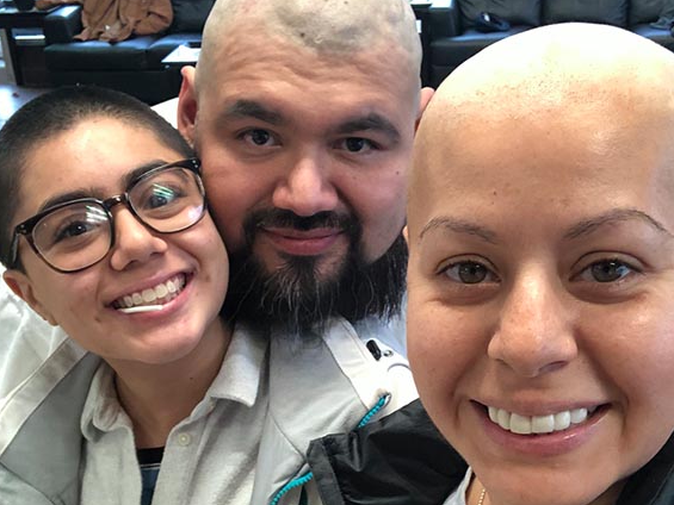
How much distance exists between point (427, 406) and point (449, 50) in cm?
542

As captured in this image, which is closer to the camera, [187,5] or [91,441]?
[91,441]

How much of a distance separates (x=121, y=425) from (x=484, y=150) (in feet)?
2.88

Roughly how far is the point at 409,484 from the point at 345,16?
28.6 inches

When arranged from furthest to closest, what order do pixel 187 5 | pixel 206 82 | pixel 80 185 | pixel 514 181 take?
pixel 187 5
pixel 206 82
pixel 80 185
pixel 514 181

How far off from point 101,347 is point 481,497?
58cm

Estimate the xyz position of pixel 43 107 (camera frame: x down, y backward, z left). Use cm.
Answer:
(-23, -126, 46)

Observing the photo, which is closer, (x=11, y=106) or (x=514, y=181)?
(x=514, y=181)

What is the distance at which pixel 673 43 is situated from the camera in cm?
565

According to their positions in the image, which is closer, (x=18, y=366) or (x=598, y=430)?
(x=598, y=430)

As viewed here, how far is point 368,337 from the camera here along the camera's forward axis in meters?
1.44

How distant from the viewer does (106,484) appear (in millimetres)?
1343

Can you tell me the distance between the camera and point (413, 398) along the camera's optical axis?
1.26m

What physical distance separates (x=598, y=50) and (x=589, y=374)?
0.96 ft

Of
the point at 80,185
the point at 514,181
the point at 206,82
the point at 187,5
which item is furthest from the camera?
the point at 187,5

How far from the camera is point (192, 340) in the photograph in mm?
1200

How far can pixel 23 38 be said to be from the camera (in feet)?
23.4

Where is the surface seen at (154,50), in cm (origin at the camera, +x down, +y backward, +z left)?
(-151, -600, 137)

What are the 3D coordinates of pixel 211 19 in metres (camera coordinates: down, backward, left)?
(-0.41, -1.41, 0.22)

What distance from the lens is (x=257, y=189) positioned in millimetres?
1298

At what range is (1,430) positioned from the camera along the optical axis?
135 centimetres

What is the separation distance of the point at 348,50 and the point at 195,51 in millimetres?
4369

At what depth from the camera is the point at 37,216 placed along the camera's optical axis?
1172mm
